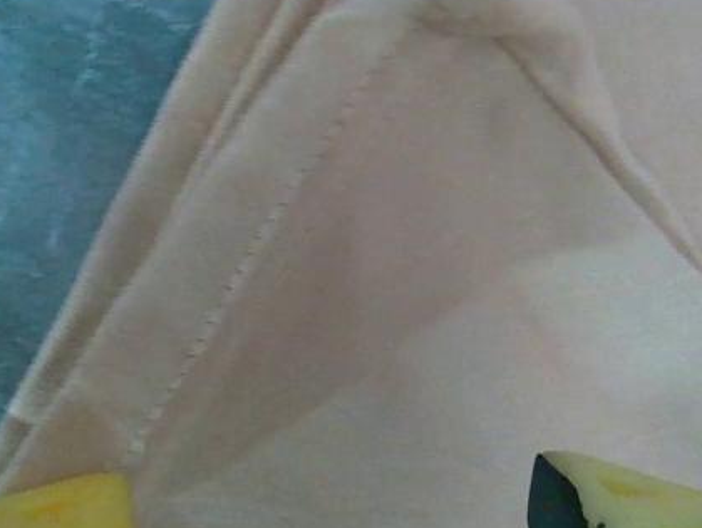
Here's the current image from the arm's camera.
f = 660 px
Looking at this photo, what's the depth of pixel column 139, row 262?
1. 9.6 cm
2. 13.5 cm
1
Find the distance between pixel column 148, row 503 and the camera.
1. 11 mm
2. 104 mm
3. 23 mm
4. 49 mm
2
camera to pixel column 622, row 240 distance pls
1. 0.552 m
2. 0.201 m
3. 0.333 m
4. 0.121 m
4
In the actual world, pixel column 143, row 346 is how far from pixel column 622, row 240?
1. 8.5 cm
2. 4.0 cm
1
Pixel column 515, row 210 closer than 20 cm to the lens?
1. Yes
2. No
1
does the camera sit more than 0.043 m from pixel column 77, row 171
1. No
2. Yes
2
